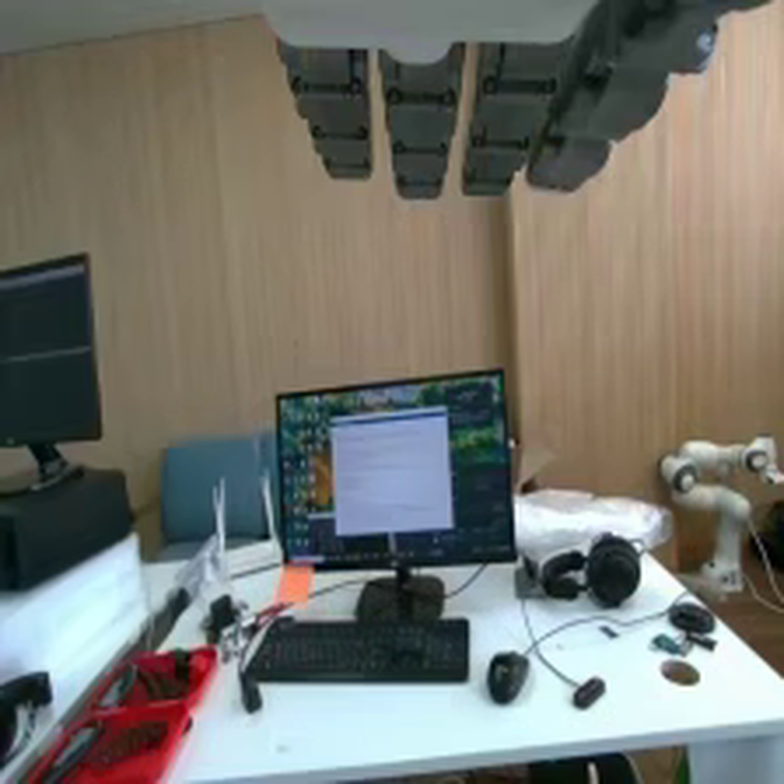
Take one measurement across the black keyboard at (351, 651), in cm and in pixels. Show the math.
True size ~ 43.7 cm
Edges: (257, 651), (467, 651)
Size in pixels = 467 - 257 = 210 px
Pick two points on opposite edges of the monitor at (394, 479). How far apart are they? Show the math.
True size ~ 53.0 cm
Edges: (281, 488), (508, 470)
Size in pixels = sqrt((508 - 281)**2 + (488 - 470)**2) = 228 px
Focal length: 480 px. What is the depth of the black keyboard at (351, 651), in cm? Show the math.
Distance from the camera = focal length * true size / size in pixels = 480 * 43.7 / 210 = 99.9 cm
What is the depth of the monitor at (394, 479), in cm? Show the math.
Distance from the camera = focal length * true size / size in pixels = 480 * 53.0 / 228 = 111.6 cm
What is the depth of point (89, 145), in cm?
282.9
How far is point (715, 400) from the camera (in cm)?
274.9
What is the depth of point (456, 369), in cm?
288.6
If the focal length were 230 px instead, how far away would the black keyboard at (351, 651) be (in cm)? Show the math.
Distance from the camera = focal length * true size / size in pixels = 230 * 43.7 / 210 = 47.9 cm
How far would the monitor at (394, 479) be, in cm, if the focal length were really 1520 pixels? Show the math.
Distance from the camera = focal length * true size / size in pixels = 1520 * 53.0 / 228 = 353.3 cm
